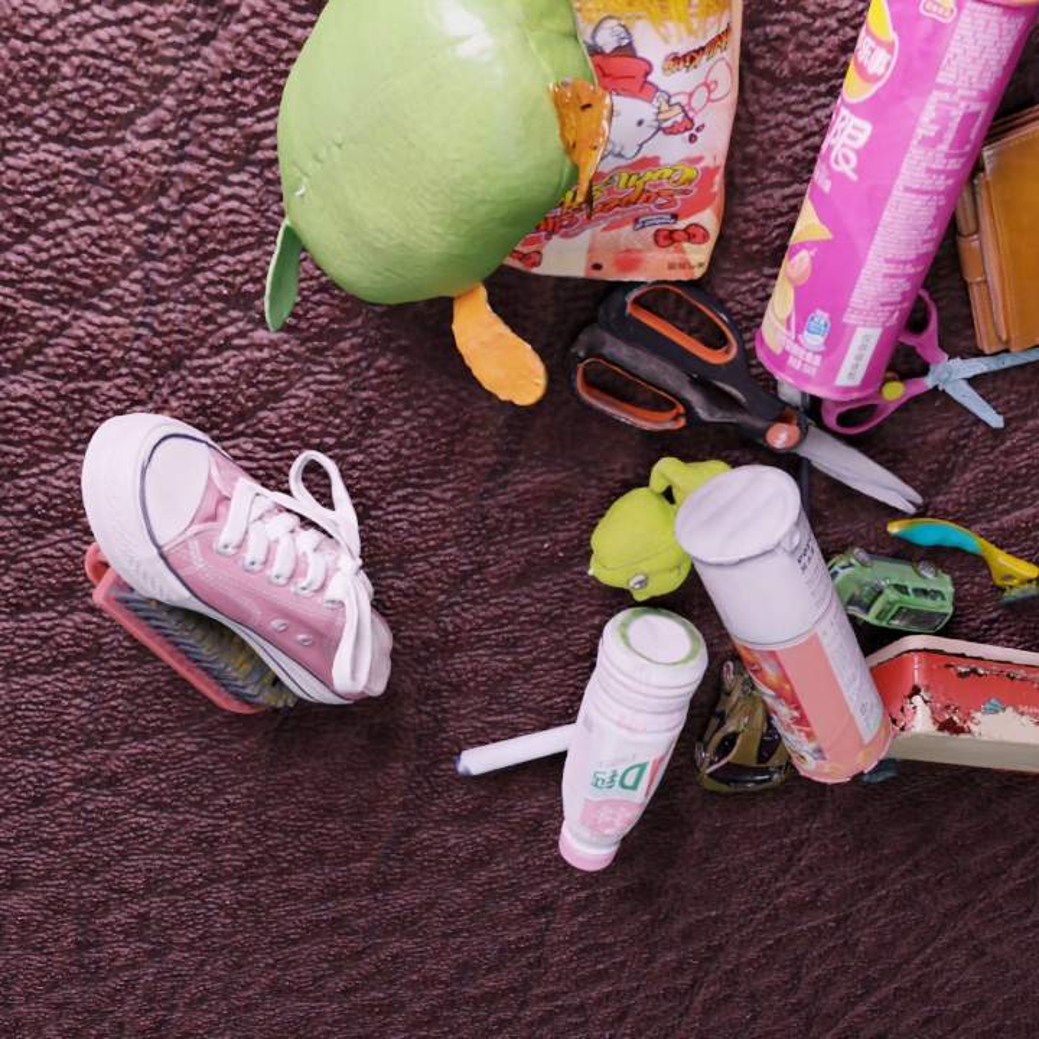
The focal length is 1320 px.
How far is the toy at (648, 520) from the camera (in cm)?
77.3
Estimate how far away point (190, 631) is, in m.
0.727
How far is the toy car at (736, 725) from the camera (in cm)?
91.7
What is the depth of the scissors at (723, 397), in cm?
70.9
